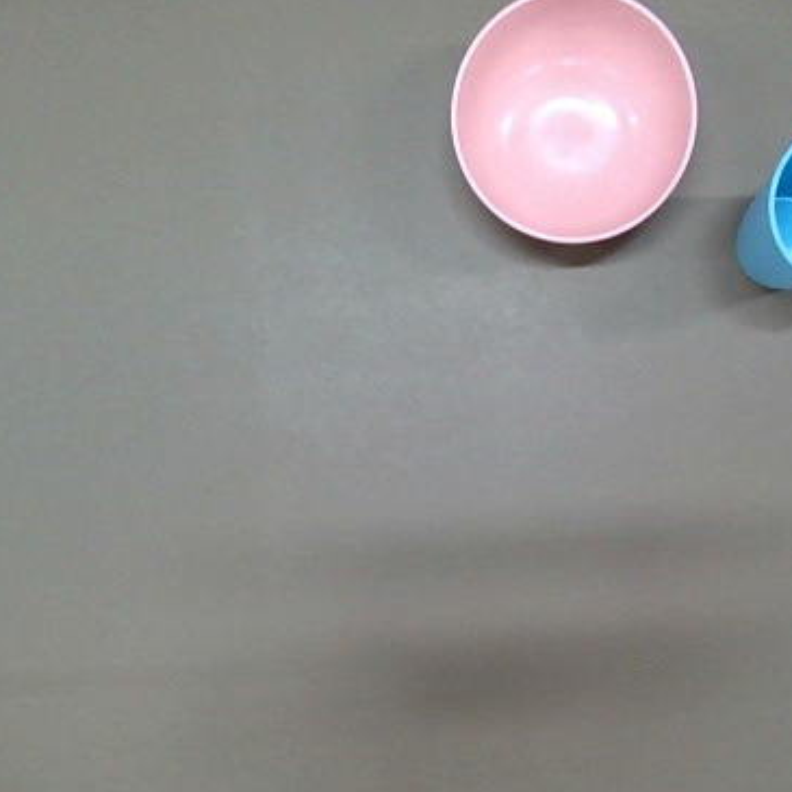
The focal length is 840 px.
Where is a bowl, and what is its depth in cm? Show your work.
Position in the image: (576, 105)
Edges: (452, 119), (695, 119)
Apparent span = 695 - 452 = 243 px
Actual span: about 13.4 cm
Depth = focal length * actual span / apparent span = 840 * 13.4 / 243 = 46.3 cm
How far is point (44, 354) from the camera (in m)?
0.53
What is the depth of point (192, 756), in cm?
56.4
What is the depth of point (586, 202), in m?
0.50
